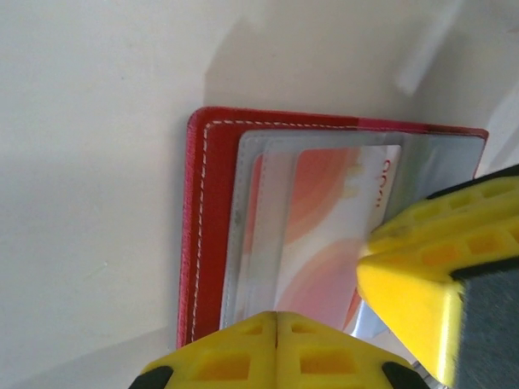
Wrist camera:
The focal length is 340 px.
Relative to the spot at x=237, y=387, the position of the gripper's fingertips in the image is higher.
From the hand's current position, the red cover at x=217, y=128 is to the left.
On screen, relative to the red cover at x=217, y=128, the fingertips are lower.
